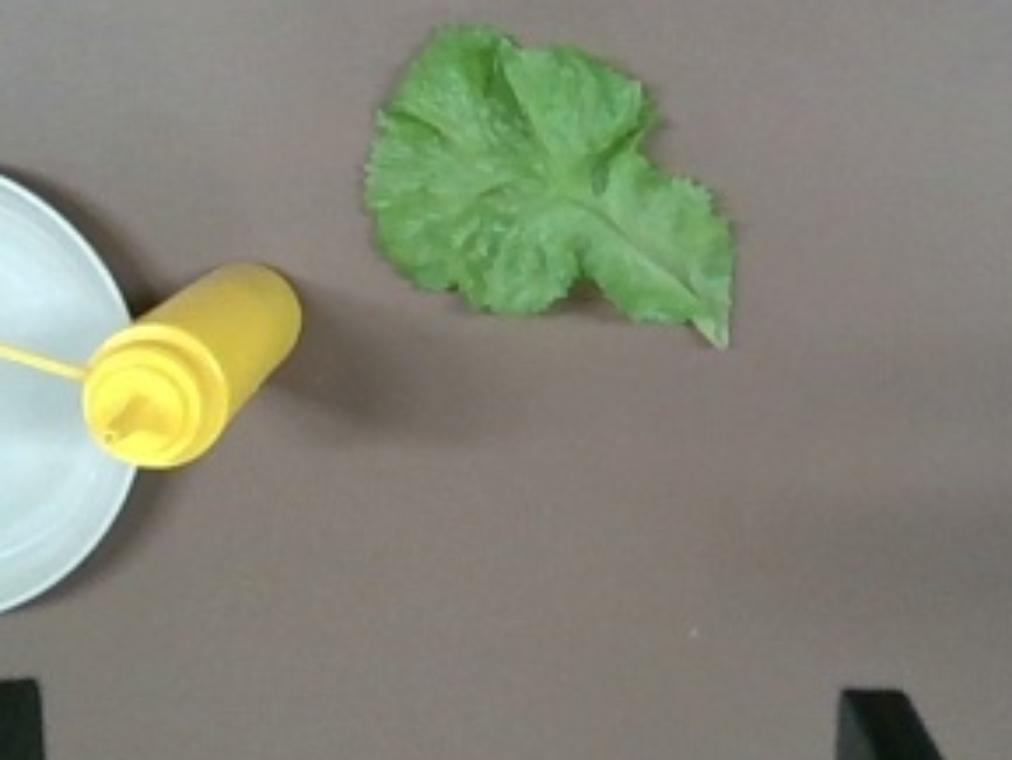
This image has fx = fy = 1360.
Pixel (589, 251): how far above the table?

Approximately 0.021 metres.

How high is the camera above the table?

Approximately 0.562 metres.

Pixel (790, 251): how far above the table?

Approximately 0.000 metres.

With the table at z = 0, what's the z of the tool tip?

Approximately 0.407 metres.

